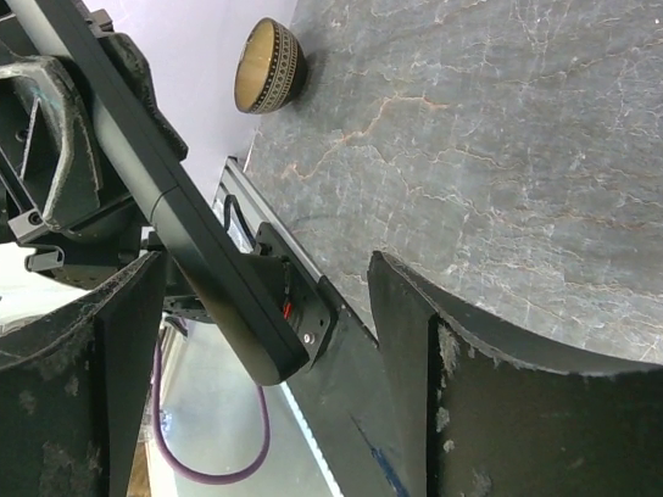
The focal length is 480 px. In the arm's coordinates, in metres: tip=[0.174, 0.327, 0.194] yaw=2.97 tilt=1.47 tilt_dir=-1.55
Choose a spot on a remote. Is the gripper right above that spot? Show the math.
Remote: at (141, 168)
Spot straight below the gripper: (610, 319)
Offset right in the picture ≈ 0.017 m (measured parallel to the ground, though from here the point appears left of the landing spot)
Offset up in the picture ≈ 0.013 m
Picture right, in the arm's axes = (cos(yaw), sin(yaw)) = (cos(2.97), sin(2.97)) = (-0.985, 0.171)
Picture up, in the arm's axes = (-sin(yaw), cos(yaw)) = (-0.171, -0.985)
Move = offset right · picture right + offset up · picture up = 0.017 · (-0.985, 0.171) + 0.013 · (-0.171, -0.985) = (-0.019, -0.010) m
Target = tip + move = (0.174, 0.327) + (-0.019, -0.010) = (0.155, 0.317) m
Distance to move = √((-0.019)² + (-0.010)²) = 0.021 m
Lined up (within 0.02 m)? 0.021 ≥ 0.02, so no
